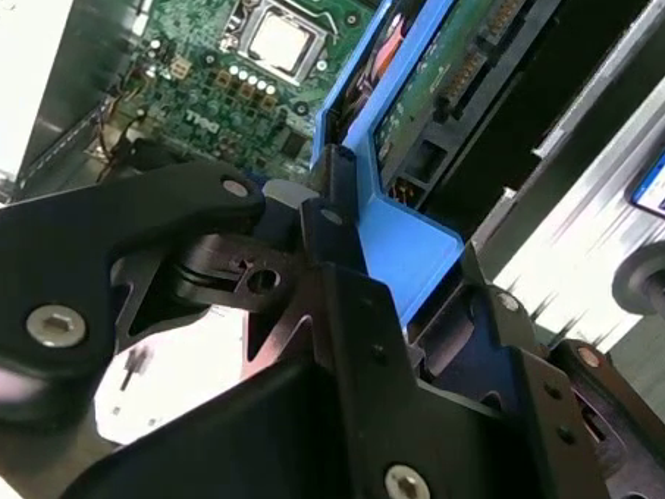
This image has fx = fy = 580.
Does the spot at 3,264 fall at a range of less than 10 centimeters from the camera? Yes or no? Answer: Yes
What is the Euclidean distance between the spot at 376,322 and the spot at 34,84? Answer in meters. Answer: 0.269 meters
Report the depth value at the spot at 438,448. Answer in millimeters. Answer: 73 millimeters
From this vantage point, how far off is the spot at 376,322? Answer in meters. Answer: 0.089 meters
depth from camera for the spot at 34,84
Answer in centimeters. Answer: 28.8 centimeters
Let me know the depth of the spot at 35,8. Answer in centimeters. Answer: 26.9 centimeters
